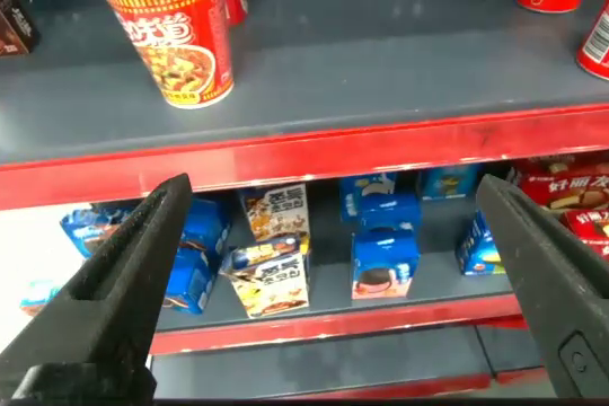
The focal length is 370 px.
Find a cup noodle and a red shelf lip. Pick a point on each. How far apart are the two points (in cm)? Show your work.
Cup noodle: at (176, 51), depth ~ 27.7 cm
Red shelf lip: at (317, 142), depth ~ 30.6 cm
Gap in the image plane ~ 12.5 cm
Depth gap = 30.6 - 27.7 = 2.9 cm
Distance = sqrt(gap in the image plane**2 + depth gap**2) = sqrt(12.5**2 + 2.9**2) = 12.8 cm
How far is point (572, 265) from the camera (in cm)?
8.5
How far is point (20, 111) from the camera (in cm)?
34.0
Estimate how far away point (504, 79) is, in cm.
33.3
